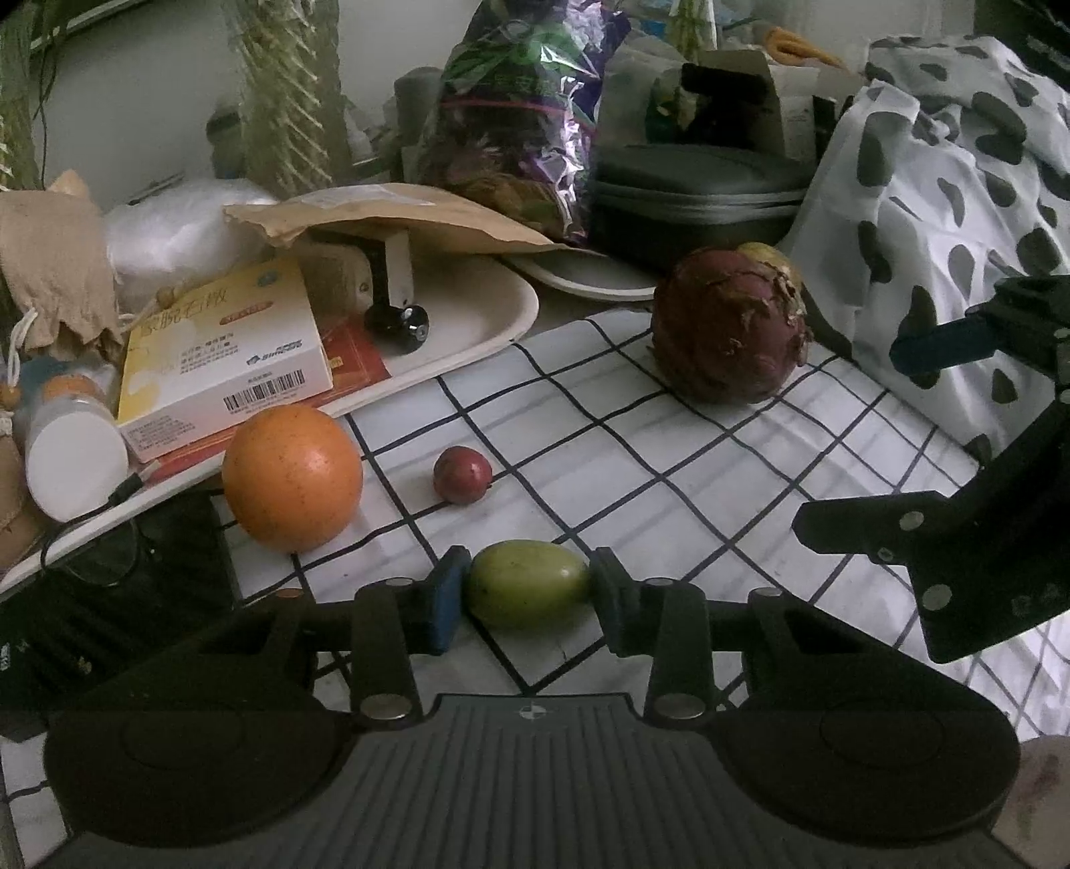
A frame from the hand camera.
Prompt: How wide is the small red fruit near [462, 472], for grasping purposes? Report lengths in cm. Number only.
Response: 2.2

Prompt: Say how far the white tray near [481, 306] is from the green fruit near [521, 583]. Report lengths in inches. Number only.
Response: 7.4

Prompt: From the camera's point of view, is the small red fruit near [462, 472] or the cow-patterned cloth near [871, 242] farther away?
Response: cow-patterned cloth

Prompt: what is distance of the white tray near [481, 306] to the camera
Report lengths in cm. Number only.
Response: 27.8

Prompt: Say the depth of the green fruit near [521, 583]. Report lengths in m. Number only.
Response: 0.133

